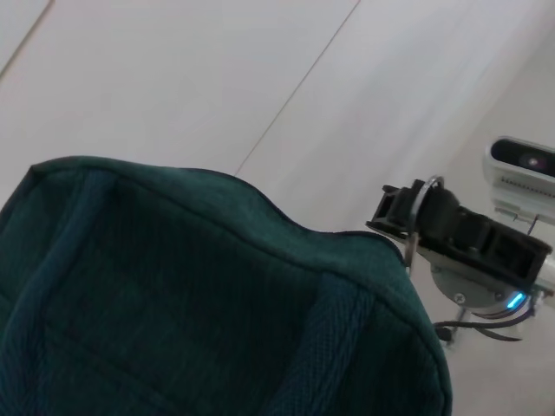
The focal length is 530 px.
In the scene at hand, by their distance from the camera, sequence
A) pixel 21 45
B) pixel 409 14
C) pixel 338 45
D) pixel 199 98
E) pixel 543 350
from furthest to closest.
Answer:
pixel 543 350 > pixel 409 14 > pixel 338 45 > pixel 199 98 > pixel 21 45

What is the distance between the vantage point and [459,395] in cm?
168.3

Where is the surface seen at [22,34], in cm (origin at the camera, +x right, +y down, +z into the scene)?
(-18.6, -13.2, 40.0)

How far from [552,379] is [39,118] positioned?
1.673 meters

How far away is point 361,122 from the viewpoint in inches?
38.16

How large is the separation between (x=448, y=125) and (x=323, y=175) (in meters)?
0.601

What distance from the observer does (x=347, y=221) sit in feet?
4.129

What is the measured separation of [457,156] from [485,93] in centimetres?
27.6

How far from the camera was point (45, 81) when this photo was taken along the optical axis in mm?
437

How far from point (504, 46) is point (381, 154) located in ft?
1.649

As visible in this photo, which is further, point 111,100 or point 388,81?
point 388,81

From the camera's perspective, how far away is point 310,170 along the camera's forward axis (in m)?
0.924

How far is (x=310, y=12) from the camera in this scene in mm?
652

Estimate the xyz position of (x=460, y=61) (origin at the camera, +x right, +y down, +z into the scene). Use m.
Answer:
(0.419, -0.330, 1.183)

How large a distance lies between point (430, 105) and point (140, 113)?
843mm

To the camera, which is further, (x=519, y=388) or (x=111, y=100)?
(x=519, y=388)

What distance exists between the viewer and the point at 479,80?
1.380m

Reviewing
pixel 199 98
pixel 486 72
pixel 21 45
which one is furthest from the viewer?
pixel 486 72

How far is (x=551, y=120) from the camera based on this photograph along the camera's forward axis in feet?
5.489

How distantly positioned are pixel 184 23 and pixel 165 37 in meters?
0.024

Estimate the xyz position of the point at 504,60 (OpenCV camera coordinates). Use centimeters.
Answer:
(62.6, -40.5, 143.9)

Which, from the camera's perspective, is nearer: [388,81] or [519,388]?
[388,81]

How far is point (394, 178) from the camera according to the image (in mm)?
1333
